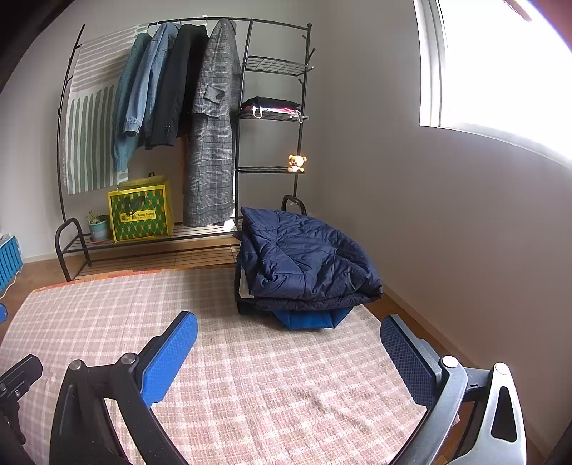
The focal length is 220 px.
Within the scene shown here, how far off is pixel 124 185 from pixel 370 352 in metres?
1.15

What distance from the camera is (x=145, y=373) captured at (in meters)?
0.06

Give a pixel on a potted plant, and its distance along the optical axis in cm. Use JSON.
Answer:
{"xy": [98, 227], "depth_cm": 82.1}

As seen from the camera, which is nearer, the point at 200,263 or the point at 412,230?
the point at 412,230

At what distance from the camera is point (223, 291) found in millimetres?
515

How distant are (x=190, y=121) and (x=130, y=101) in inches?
10.56

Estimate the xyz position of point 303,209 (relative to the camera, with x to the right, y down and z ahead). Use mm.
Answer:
(87, -182, 1117)

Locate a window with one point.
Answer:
(501, 72)

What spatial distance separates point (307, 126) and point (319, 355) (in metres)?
1.44

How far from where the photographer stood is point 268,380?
0.32 m

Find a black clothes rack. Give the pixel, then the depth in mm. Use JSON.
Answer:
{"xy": [237, 143], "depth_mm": 954}

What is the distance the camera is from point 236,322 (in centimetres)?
42.6

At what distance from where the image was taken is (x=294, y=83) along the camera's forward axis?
1169mm

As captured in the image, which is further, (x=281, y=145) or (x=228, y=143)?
(x=281, y=145)

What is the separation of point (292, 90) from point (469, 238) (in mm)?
1316

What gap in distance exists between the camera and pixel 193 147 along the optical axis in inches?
29.00

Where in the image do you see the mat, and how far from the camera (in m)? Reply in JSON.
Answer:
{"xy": [250, 375], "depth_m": 0.320}

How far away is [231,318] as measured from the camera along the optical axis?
1.428ft

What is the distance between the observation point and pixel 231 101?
0.83 metres

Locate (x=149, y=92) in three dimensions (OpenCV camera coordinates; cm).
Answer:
(-50.0, -55.8, 54.0)

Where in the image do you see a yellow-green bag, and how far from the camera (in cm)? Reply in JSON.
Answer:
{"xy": [141, 211], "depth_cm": 85.6}

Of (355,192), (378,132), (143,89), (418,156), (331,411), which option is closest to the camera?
(331,411)

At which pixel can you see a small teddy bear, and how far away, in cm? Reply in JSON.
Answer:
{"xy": [296, 163], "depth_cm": 106.5}
